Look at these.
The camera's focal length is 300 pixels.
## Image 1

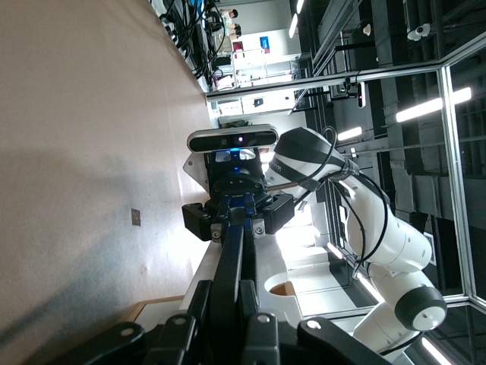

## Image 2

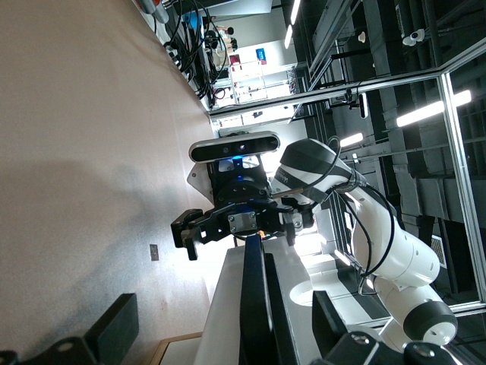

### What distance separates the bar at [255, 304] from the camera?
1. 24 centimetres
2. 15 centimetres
2. 15 centimetres

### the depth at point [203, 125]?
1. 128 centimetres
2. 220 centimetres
1. 128 centimetres

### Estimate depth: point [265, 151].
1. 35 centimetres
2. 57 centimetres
1. 35 centimetres

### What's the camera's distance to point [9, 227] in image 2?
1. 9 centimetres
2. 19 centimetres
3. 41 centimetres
2. 19 centimetres

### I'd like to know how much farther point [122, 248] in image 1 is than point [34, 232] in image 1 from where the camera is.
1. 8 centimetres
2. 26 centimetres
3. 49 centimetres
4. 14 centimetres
4. 14 centimetres

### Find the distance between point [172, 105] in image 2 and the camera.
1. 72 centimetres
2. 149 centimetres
1. 72 centimetres

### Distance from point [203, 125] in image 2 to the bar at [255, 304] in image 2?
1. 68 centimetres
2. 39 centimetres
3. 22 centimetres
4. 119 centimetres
4. 119 centimetres

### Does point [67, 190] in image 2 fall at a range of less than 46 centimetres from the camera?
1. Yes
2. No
1. Yes

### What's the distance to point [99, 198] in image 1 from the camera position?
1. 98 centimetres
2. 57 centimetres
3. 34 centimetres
3. 34 centimetres

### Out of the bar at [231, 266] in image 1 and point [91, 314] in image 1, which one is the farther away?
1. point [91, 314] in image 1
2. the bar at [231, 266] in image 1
1. point [91, 314] in image 1

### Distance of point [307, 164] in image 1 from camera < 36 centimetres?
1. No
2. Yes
1. No

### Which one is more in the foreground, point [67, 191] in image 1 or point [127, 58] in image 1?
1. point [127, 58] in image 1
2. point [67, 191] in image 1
2. point [67, 191] in image 1

